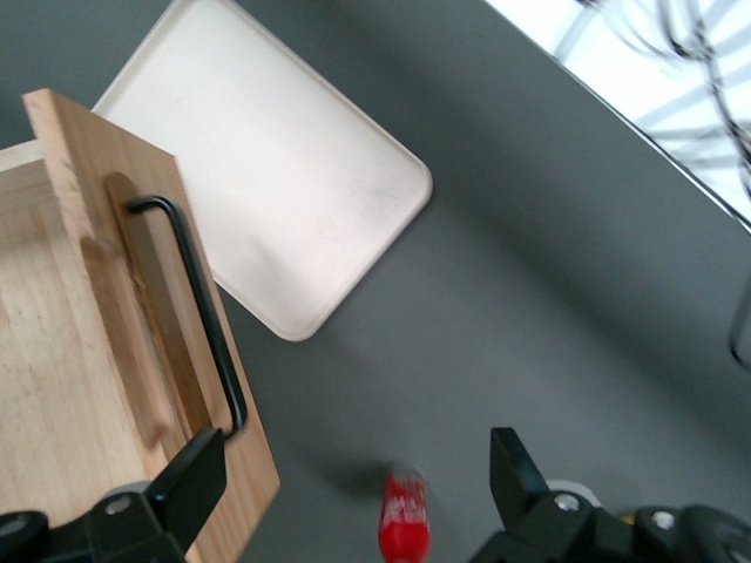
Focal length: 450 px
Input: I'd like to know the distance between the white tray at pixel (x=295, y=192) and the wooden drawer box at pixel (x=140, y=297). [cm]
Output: 32.9
